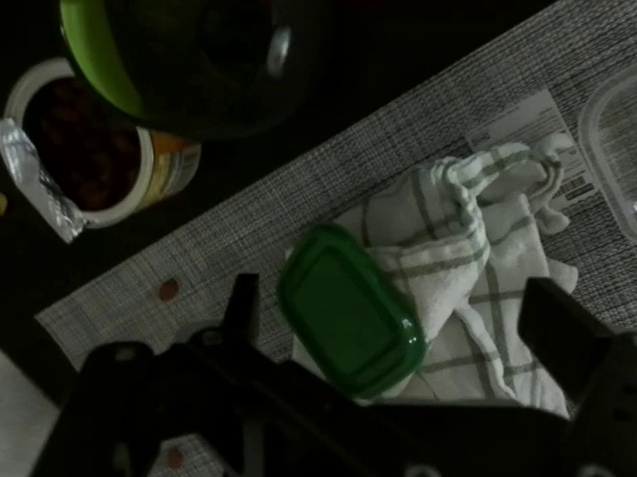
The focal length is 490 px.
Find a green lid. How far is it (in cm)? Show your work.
Position in the image: (348, 312)
Edges: (299, 243), (396, 382)
Apparent span = sqrt((396 - 299)^2 + (382 - 243)^2) = 169 px
Actual span: about 8.7 cm
Depth = focal length * actual span / apparent span = 490 * 8.7 / 169 = 25.2 cm
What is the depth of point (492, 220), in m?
0.238
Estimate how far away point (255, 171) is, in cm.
29.3
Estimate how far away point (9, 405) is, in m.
0.370
